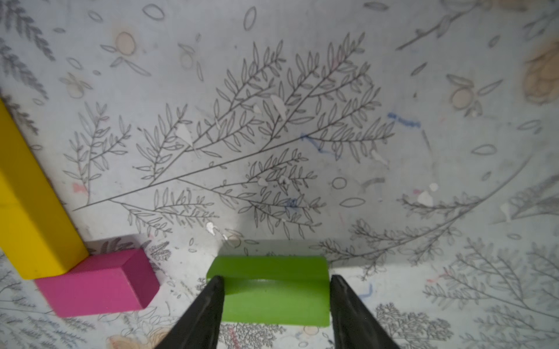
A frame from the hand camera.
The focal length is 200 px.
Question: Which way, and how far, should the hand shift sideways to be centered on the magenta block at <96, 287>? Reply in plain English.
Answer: 9.9 cm left, more or less.

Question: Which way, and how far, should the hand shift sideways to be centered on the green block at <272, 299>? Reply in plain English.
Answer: 0.3 cm left, more or less.

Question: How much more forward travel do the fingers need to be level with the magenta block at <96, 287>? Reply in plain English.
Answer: It's 0.6 cm.

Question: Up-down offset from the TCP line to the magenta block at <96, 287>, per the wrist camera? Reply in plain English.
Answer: Jog 1.1 cm down.

